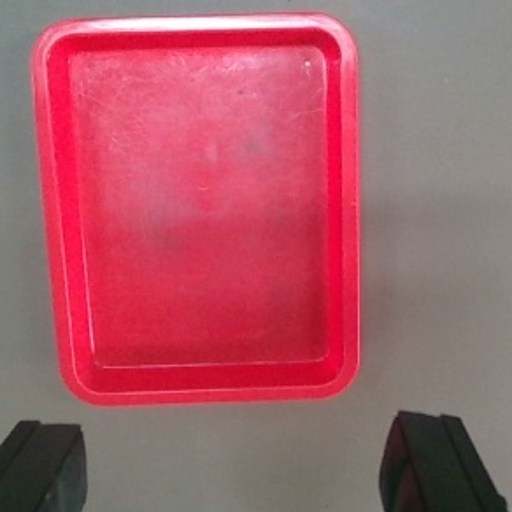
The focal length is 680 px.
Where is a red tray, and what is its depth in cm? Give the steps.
Pixel: (195, 25)
Endpoints: (194, 18), (204, 402)
Size in pixels = √((204 - 194)² + (402 - 18)²) = 384 px
Physical size ≈ 33.2 cm
Distance = focal length · physical size / size in pixels = 680 · 33.2 / 384 = 58.8 cm
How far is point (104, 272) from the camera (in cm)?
60.7
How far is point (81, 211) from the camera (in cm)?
59.5
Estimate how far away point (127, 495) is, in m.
0.653
